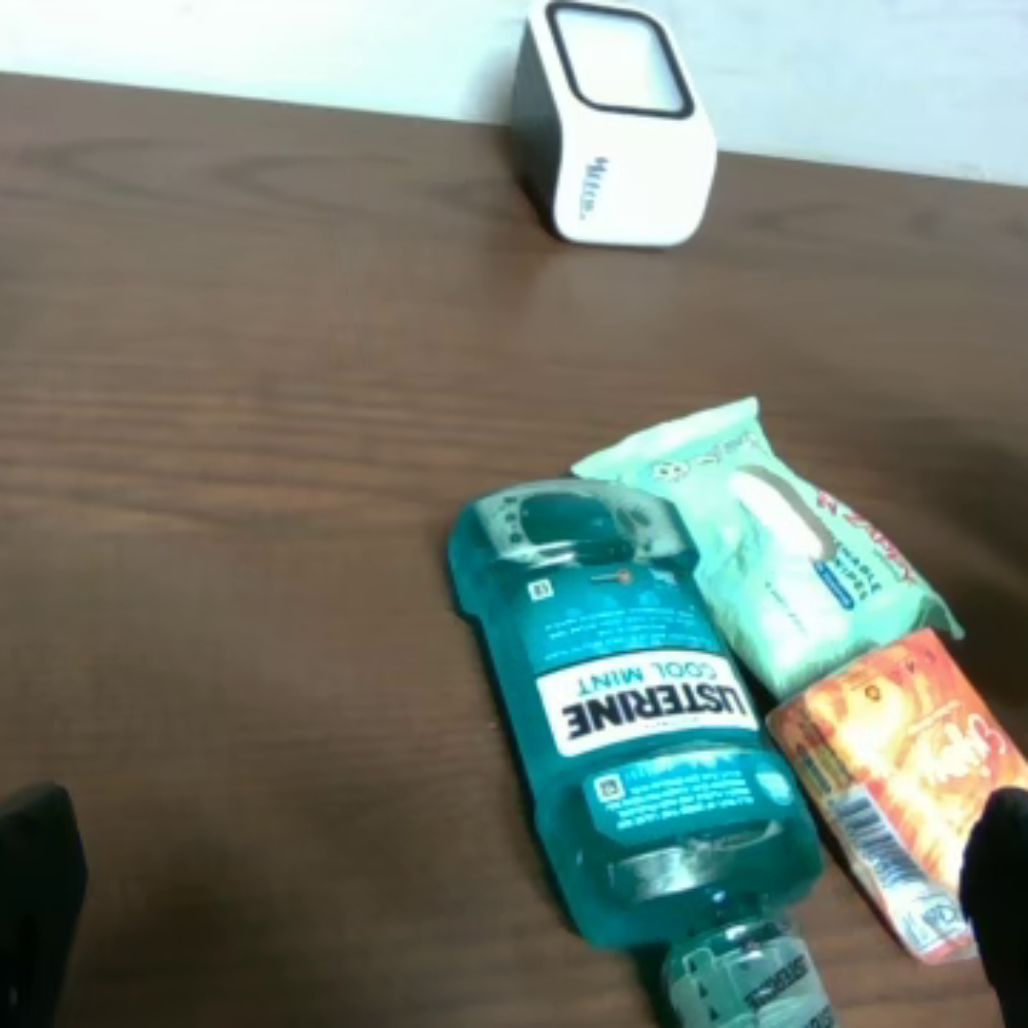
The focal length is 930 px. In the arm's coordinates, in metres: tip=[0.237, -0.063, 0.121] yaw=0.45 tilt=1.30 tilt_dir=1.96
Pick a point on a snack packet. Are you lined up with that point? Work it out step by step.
Snack packet: pixel (895, 743)
Where the gripper would land if it went straight down: below the image
Error right in the image ≈ 0.121 m
Error up in the image ≈ 0.089 m
Image right, in the arm's axes = (cos(yaw), sin(yaw)) = (cos(0.45), sin(0.45)) = (0.900, 0.435)
Image up, in the arm's axes = (-sin(yaw), cos(yaw)) = (-0.435, 0.900)
Move = error right · image right + error up · image up = 0.121 · (0.900, 0.435) + 0.089 · (-0.435, 0.900) = (0.070, 0.133) m
Target = tip + move = (0.237, -0.063) + (0.070, 0.133) = (0.307, 0.070) m
Distance to move = √(0.070² + 0.133²) = 0.150 m
Lined up (within 0.02 m)? 0.150 ≥ 0.02, so no
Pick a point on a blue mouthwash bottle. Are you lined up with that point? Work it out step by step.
Blue mouthwash bottle: pixel (672, 815)
Where the gripper would land if it went straight down: below the image
Error right in the image ≈ 0.058 m
Error up in the image ≈ 0.063 m
Image right, in the arm's axes = (cos(yaw), sin(yaw)) = (cos(0.45), sin(0.45)) = (0.900, 0.435)
Image up, in the arm's axes = (-sin(yaw), cos(yaw)) = (-0.435, 0.900)
Move = error right · image right + error up · image up = 0.058 · (0.900, 0.435) + 0.063 · (-0.435, 0.900) = (0.025, 0.082) m
Target = tip + move = (0.237, -0.063) + (0.025, 0.082) = (0.262, 0.019) m
Distance to move = √(0.025² + 0.082²) = 0.086 m
Lined up (within 0.02 m)? 0.086 ≥ 0.02, so no
